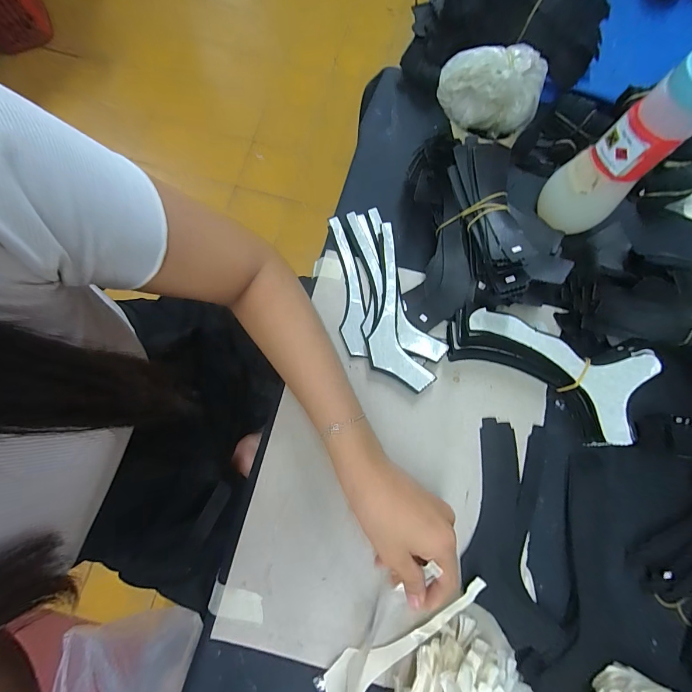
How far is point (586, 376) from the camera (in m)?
0.33
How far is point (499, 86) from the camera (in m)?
0.37
